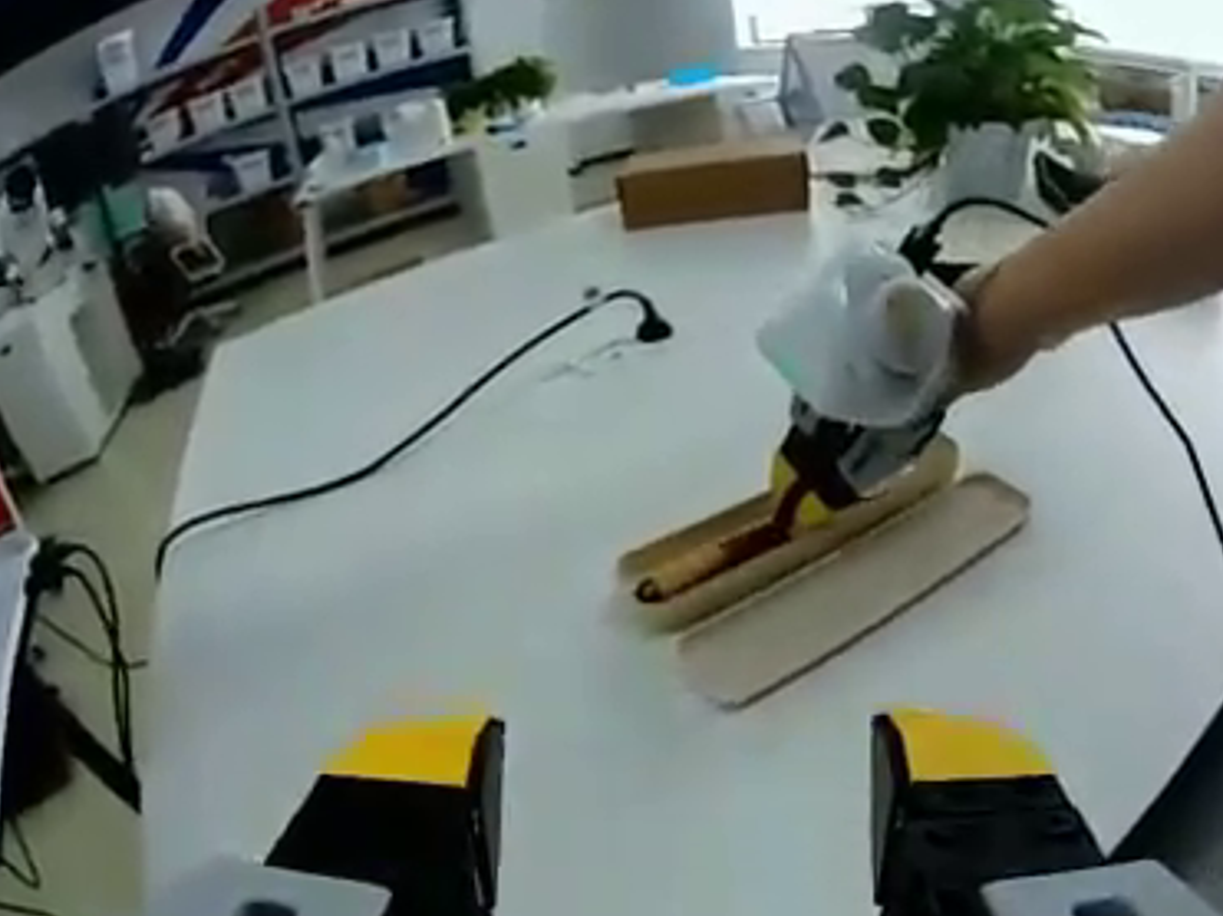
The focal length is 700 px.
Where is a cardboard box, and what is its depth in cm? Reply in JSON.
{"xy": [746, 176], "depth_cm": 103.6}
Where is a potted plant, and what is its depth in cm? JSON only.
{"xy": [993, 77], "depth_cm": 88.7}
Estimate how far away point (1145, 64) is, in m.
1.922
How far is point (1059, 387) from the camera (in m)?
0.536
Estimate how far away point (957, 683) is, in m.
0.317
